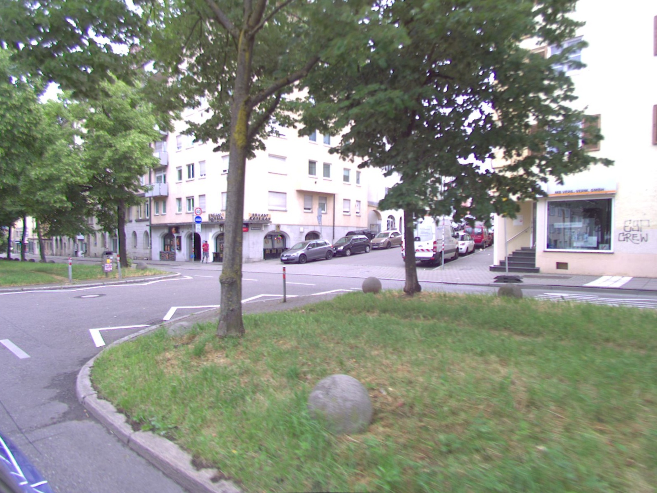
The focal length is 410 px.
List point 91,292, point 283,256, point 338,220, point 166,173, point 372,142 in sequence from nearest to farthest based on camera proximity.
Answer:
1. point 372,142
2. point 91,292
3. point 283,256
4. point 338,220
5. point 166,173

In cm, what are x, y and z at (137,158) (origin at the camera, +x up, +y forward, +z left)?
(348, 1672, 777)

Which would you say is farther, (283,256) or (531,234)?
(283,256)

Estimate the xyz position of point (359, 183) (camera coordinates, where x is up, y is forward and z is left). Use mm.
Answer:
(5768, 38868, -2926)

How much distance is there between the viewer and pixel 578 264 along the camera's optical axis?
15625 millimetres

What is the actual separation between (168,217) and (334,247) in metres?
17.7

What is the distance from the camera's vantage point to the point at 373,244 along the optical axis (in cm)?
3436

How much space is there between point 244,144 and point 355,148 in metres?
1.82

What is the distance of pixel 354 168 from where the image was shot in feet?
125

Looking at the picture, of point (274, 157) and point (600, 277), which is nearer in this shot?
point (600, 277)

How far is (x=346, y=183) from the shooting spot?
37.3 m

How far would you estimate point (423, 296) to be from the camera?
6760mm

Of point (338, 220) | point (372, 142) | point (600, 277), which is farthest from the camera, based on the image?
point (338, 220)

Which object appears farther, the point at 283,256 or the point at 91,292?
the point at 283,256

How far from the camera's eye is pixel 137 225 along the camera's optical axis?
1715 inches

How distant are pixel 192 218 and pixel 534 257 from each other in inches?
919

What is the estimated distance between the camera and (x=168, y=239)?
135ft

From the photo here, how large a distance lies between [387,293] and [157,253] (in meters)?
37.6

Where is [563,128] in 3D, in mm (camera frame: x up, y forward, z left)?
(1552, 5540, -3182)

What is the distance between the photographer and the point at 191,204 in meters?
35.6

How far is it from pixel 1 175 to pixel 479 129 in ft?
66.0

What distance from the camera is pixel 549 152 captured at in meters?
6.49

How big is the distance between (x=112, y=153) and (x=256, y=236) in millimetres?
13875
